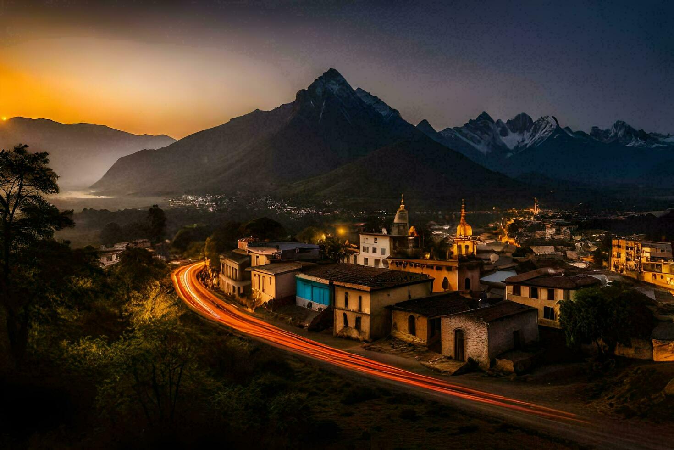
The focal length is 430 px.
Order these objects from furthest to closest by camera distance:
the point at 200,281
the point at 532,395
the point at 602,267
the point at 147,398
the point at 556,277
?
the point at 602,267, the point at 200,281, the point at 556,277, the point at 532,395, the point at 147,398

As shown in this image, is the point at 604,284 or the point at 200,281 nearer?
the point at 604,284

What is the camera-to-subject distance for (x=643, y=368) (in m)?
24.7

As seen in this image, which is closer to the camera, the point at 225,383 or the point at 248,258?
the point at 225,383

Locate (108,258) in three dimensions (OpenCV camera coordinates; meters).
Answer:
(-36.38, 5.30, 68.25)

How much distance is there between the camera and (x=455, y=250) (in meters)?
58.3

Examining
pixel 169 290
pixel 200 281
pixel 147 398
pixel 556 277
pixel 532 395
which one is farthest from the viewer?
pixel 200 281

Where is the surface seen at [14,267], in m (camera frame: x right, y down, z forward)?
(-15.65, 2.08, 20.80)

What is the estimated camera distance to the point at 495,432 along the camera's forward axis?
19.5m

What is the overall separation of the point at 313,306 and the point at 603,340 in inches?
1001

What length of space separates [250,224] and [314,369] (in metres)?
52.4

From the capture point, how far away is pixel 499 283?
163ft

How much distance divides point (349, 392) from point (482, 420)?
8019 millimetres

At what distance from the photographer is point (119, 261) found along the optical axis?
178 ft

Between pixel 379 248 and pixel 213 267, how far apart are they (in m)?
26.7

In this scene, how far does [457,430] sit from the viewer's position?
20062 millimetres

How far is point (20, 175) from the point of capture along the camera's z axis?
789 inches

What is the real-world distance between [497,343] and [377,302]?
34.5 feet

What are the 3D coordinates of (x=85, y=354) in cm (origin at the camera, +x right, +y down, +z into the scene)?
(-1139, 583, 1934)

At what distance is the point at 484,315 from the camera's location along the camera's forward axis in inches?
1197

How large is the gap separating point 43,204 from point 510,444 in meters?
24.2

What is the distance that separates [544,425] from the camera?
802 inches

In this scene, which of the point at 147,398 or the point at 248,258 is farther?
the point at 248,258
